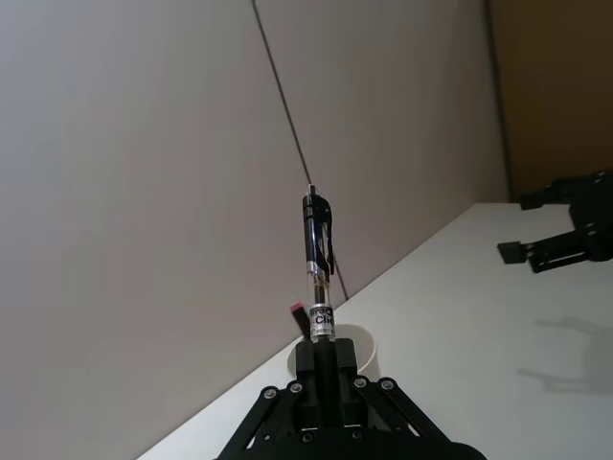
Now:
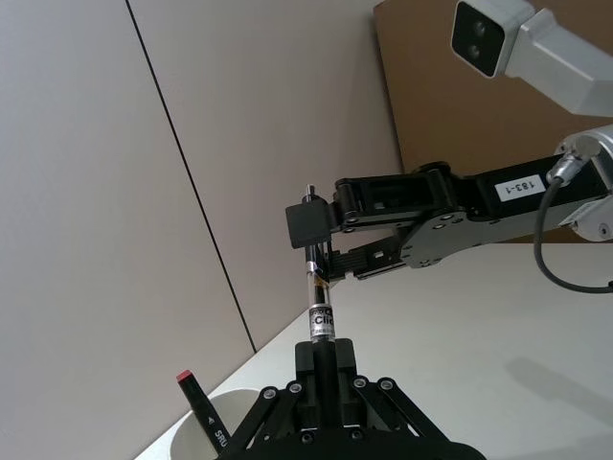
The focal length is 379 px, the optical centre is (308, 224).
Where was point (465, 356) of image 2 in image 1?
[569, 314]
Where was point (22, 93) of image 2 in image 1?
[165, 50]
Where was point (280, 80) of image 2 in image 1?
[385, 27]
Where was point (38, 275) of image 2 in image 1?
[179, 208]
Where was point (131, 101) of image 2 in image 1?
[250, 53]
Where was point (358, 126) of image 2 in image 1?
[464, 73]
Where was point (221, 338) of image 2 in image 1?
hidden
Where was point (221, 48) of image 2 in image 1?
out of view
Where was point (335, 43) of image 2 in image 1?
out of view
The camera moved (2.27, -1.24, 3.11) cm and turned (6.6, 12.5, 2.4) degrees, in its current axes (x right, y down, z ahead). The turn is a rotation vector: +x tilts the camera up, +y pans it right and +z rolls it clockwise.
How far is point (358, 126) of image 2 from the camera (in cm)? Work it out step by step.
In image 1: (464, 73)
Lens distortion: small
Corrected for the turn = (464, 73) rotated by (-6.6, -12.5, -2.4) degrees = (365, 125)
Parallax in x = 365 − 358 = 7 px, too small to triangulate
Depth ≈ 83.2 cm
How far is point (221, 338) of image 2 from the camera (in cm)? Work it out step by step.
In image 1: hidden, so can't triangulate
Depth ≈ 54.8 cm
